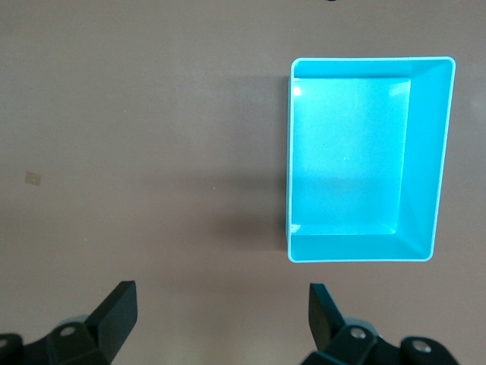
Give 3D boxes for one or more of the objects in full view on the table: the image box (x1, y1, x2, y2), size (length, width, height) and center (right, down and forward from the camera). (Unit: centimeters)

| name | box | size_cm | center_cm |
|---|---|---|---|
| blue plastic bin | [286, 57, 455, 262] | [32.2, 24.9, 8.8] | [19.9, -3.6, 50.9] |

